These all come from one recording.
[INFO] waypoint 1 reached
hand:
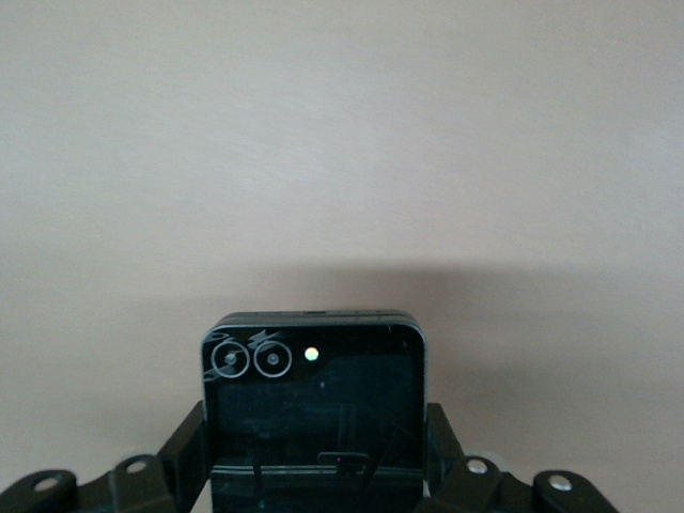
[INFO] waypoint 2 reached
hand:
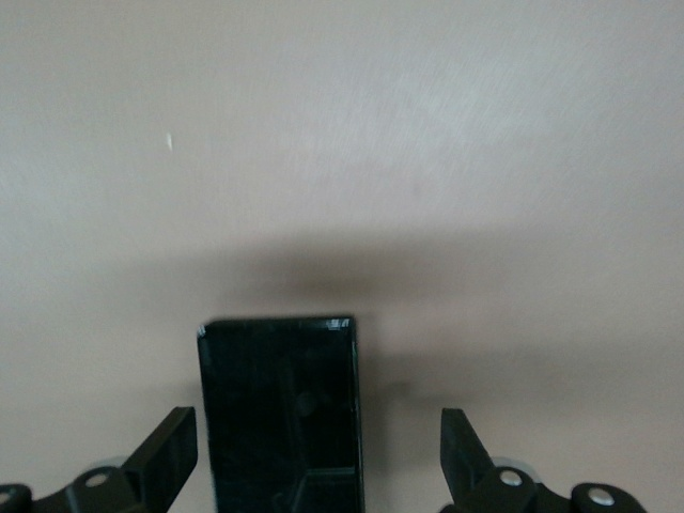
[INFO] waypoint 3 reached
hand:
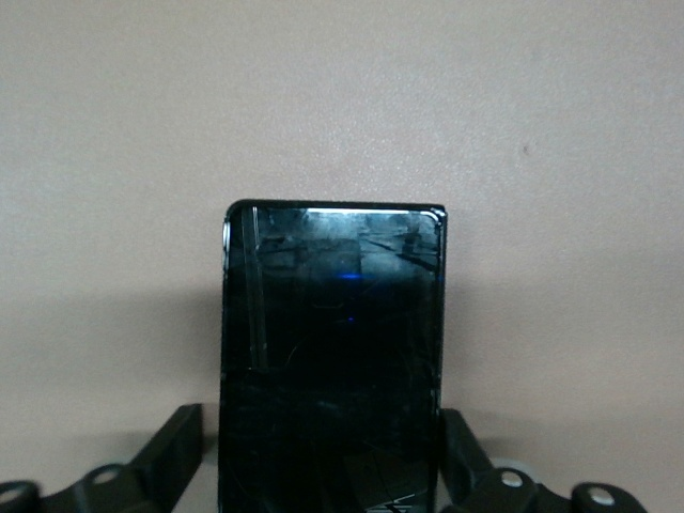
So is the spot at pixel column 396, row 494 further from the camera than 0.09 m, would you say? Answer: yes
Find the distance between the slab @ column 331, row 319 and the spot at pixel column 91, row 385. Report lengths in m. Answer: 0.088
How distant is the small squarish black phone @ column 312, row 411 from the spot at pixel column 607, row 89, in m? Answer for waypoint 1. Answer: 0.212
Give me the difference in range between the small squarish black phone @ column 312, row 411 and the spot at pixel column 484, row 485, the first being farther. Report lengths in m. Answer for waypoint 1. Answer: 0.029
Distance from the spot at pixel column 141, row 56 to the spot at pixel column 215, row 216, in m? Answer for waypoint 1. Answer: 0.091
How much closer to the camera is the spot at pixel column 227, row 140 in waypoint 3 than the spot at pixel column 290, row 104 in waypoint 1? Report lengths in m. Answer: 0.079
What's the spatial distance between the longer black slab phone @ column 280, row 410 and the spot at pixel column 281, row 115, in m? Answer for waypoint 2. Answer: 0.126
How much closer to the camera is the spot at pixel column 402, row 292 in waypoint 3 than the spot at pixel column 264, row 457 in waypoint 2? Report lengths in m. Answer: 0.057
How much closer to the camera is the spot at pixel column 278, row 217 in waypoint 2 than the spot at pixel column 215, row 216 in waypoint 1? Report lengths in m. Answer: 0.044
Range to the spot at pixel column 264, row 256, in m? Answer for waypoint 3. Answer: 0.125
